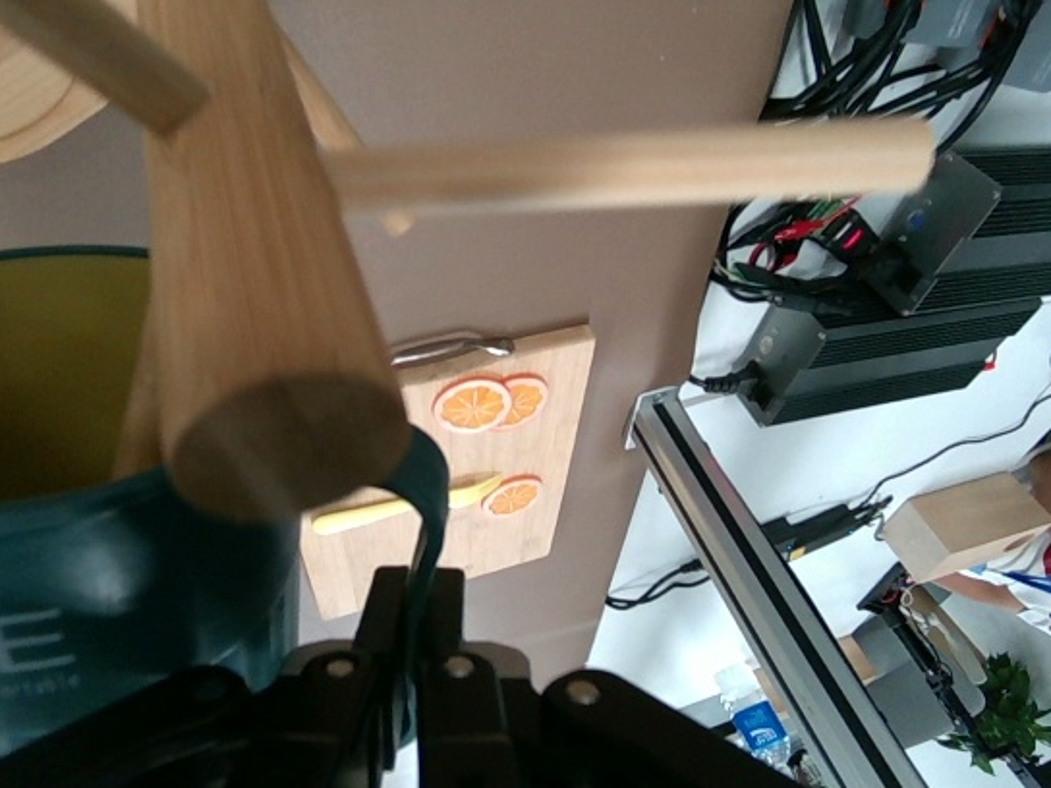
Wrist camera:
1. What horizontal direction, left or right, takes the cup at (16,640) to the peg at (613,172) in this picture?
right
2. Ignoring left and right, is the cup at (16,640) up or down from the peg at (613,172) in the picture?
down
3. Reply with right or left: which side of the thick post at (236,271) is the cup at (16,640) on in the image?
left
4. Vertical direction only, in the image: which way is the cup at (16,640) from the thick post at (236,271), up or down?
down
